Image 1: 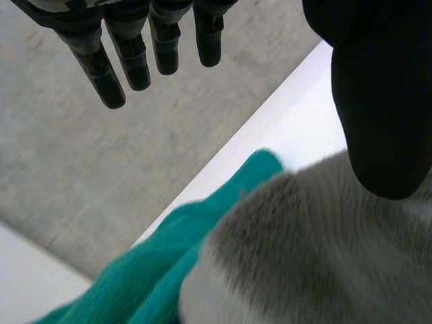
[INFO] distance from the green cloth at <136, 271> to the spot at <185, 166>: 17in
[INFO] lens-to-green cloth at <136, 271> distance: 7in
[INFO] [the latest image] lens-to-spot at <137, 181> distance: 23in
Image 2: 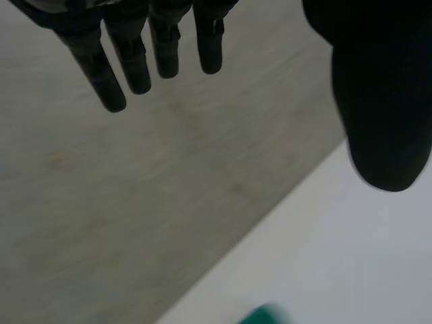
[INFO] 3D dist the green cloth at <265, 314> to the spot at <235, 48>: 25in
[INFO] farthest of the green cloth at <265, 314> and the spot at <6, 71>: the spot at <6, 71>
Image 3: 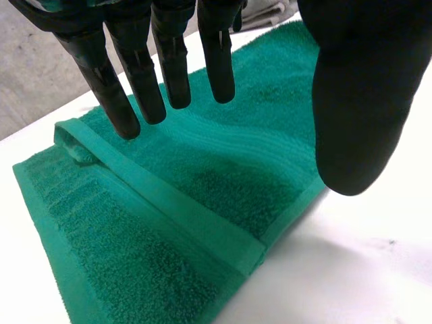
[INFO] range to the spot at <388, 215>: 7in
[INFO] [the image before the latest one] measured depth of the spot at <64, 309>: 21in
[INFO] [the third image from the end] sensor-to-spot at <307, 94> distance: 17in
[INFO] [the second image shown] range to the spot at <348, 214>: 19in
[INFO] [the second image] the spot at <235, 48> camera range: 28in
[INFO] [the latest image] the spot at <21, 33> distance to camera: 24in
